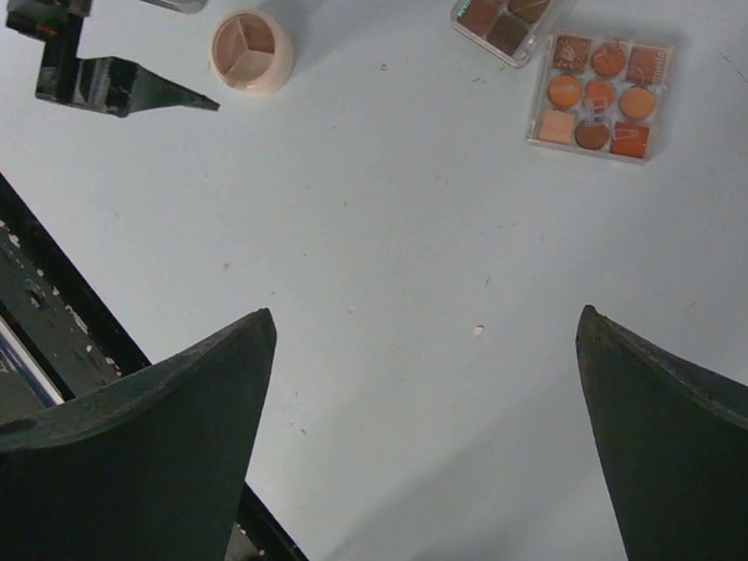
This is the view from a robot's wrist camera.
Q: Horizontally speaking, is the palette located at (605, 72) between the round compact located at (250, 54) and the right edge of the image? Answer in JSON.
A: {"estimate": "yes"}
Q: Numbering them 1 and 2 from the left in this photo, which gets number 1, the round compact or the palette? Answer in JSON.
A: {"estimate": "the round compact"}
